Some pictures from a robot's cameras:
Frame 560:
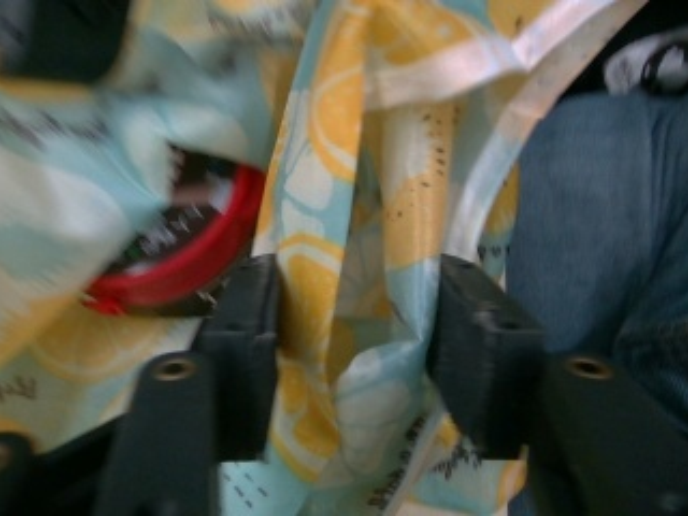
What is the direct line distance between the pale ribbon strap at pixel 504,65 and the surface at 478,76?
0.6 cm
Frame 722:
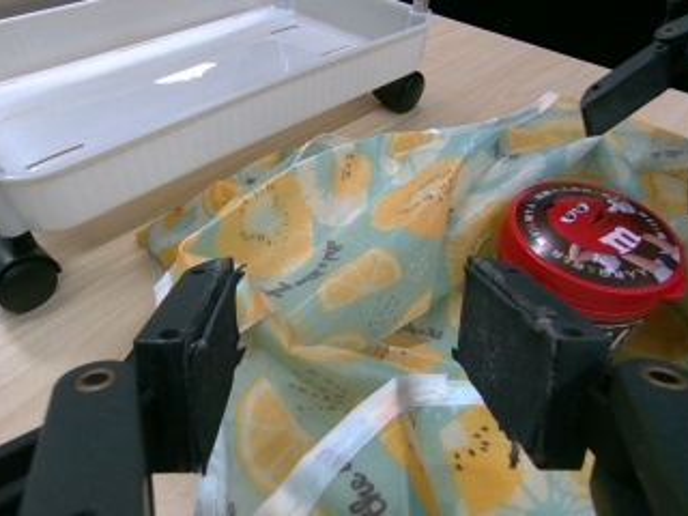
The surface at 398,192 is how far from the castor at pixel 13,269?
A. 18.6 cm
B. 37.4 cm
A. 18.6 cm
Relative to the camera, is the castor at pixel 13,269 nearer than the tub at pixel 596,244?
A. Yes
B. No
B. No
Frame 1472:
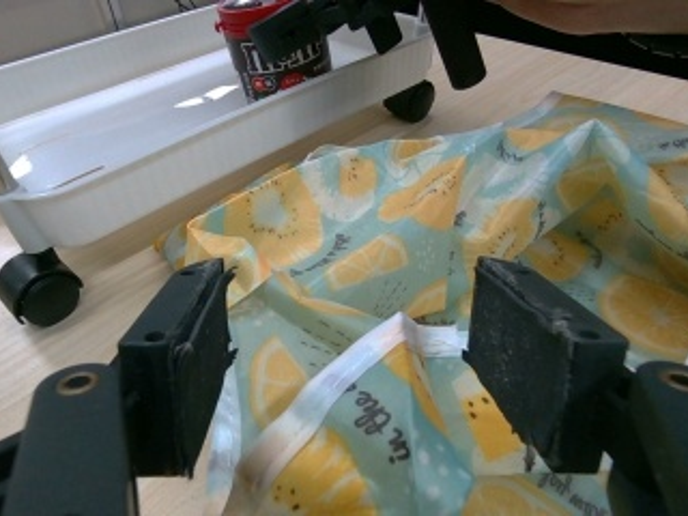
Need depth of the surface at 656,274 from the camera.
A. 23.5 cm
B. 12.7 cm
A. 23.5 cm
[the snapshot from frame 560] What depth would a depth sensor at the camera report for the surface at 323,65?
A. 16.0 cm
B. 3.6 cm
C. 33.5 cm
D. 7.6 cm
D. 7.6 cm
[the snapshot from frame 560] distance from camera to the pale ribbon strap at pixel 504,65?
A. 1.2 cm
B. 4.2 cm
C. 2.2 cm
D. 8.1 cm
D. 8.1 cm
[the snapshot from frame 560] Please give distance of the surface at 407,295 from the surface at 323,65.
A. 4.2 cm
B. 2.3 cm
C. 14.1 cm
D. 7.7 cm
A. 4.2 cm
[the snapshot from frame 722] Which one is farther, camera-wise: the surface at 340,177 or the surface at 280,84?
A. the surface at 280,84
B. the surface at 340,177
A. the surface at 280,84
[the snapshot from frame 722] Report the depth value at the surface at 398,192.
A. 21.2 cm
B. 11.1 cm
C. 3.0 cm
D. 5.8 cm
A. 21.2 cm
